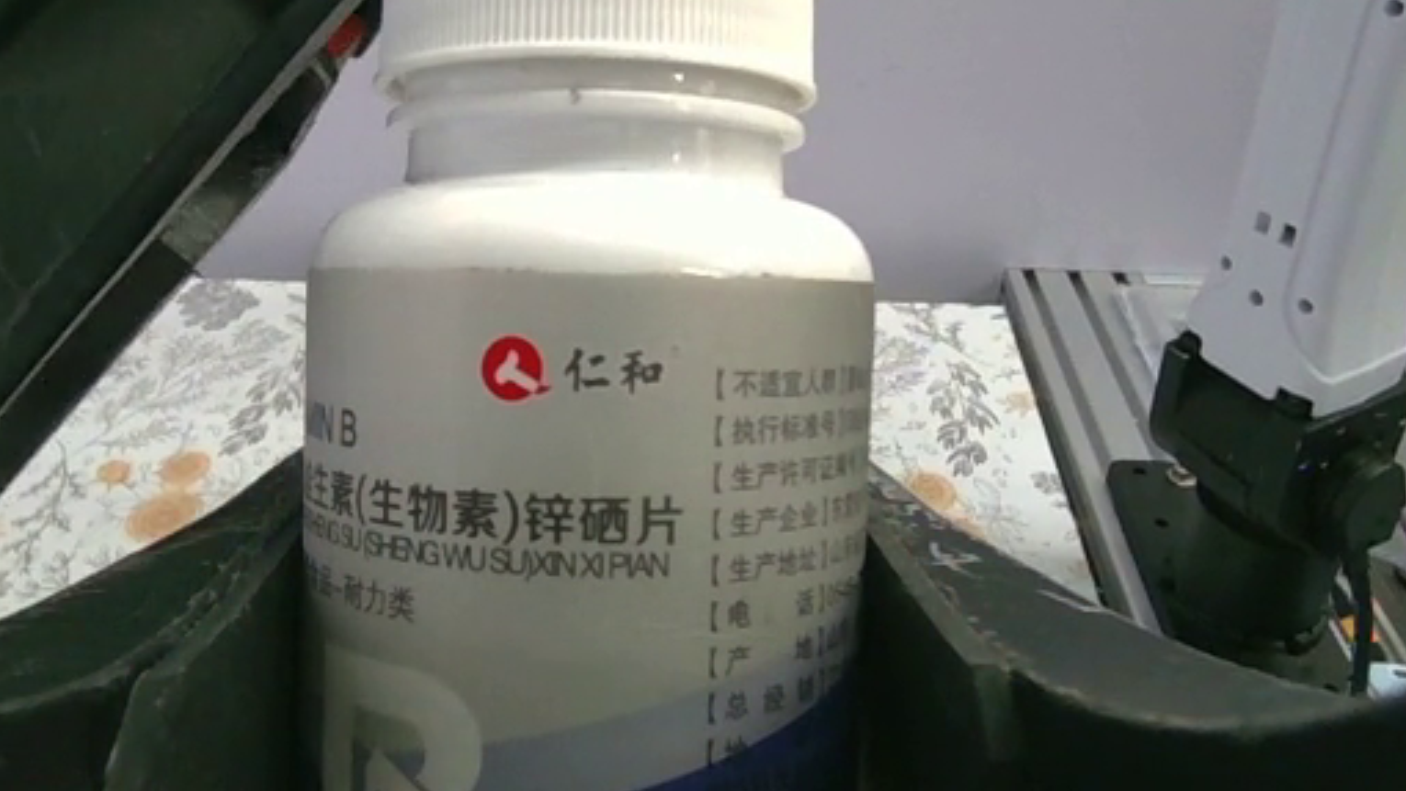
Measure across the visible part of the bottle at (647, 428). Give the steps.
Real span ≈ 4.6 cm
Endpoints: (307, 427), (867, 430)
Span in pixels = sqrt((867 - 307)^2 + (430 - 427)^2) = 560 px
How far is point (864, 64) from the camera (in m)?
0.752
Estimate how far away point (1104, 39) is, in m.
0.731
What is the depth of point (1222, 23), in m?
0.720
